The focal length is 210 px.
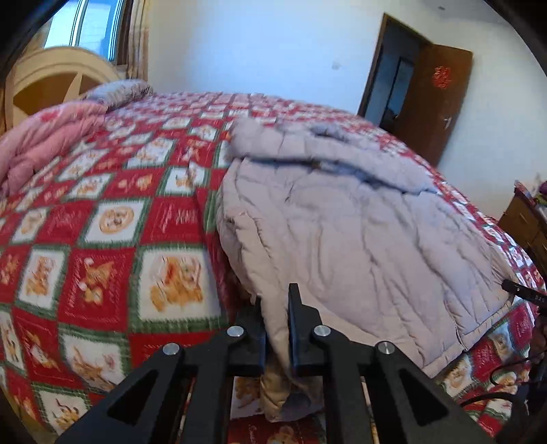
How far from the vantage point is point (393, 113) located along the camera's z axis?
3.417m

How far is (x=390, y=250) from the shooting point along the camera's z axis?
220 millimetres

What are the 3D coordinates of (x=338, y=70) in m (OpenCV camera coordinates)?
(0.714, -1.874, 1.773)

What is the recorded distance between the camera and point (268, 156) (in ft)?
1.045

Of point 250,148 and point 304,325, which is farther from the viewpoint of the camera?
point 250,148

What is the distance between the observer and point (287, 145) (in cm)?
33.2

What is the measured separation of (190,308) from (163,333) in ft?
0.111

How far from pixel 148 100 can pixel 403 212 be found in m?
1.418

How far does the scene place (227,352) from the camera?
66 millimetres

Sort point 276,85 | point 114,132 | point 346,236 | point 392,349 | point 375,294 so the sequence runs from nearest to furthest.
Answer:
1. point 392,349
2. point 375,294
3. point 346,236
4. point 114,132
5. point 276,85

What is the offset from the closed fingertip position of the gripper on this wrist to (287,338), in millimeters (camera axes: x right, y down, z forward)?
(6, 11, -45)

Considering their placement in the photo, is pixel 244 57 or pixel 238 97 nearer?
pixel 238 97

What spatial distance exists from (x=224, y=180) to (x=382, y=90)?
4739 millimetres

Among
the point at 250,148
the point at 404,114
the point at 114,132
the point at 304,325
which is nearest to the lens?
the point at 304,325

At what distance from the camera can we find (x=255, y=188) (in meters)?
0.260

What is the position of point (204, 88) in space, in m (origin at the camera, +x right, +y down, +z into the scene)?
(-0.758, -1.563, 1.752)

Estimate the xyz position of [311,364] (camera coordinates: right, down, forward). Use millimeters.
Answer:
(13, 46, 64)

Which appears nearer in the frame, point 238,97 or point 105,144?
point 105,144

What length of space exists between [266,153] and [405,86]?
4.758 m

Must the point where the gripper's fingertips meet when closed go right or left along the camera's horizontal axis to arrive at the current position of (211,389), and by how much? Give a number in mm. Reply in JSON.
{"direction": "left", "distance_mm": 19}

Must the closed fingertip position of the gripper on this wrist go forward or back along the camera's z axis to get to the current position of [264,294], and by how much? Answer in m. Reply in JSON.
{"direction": "back", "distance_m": 0.026}

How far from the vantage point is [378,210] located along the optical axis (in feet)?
0.912

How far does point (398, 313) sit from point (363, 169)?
0.830 ft

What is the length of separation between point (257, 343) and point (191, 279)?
130 millimetres

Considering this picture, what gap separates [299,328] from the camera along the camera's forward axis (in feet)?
0.267

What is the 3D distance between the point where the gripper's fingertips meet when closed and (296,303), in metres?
0.035

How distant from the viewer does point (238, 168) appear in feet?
0.986
